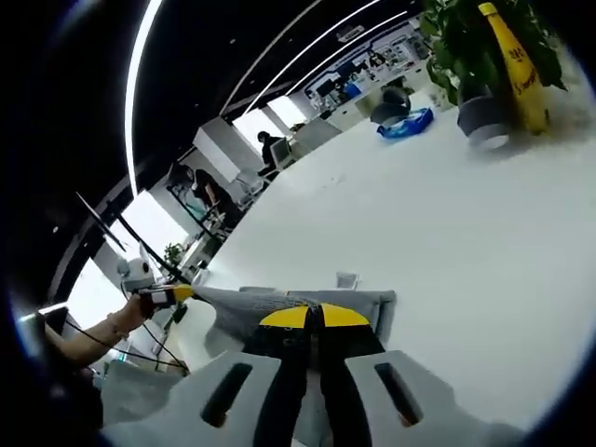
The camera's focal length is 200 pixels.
Relative to the camera, point (253,209) sits at a depth of 1.0 m.
The vector from point (386,151) to point (155,152) has a length of 4.6 m.
The camera is separated from point (386,151) by 0.5 m.
Point (243,336) sits 0.3 m from the camera.
